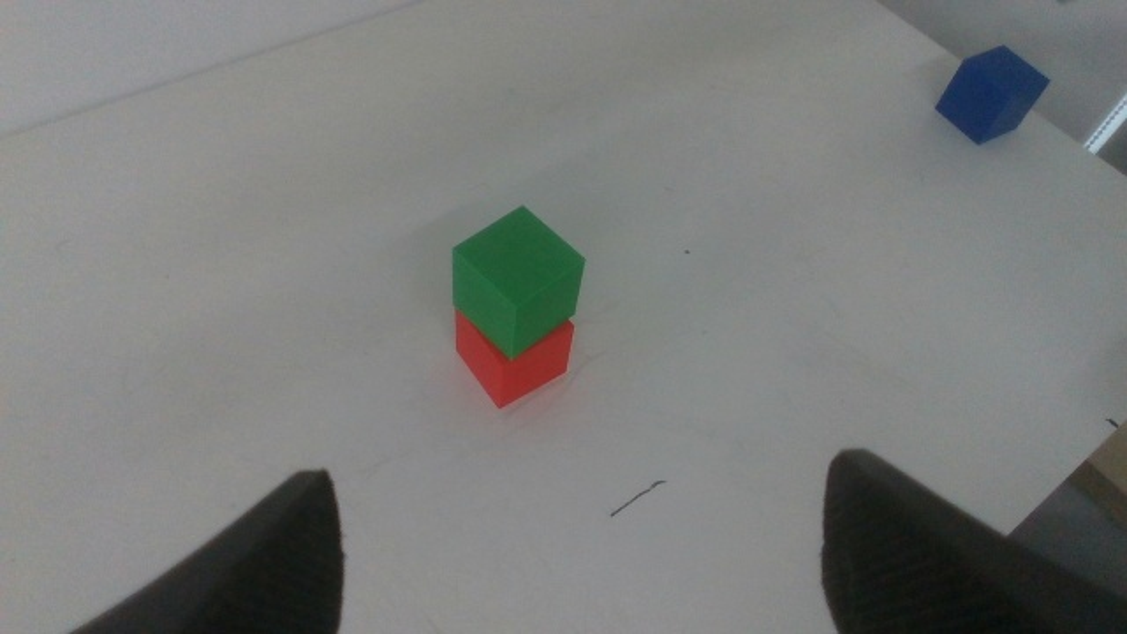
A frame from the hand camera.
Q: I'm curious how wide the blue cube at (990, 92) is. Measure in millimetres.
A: 67mm
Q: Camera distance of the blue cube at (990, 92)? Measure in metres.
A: 0.628m
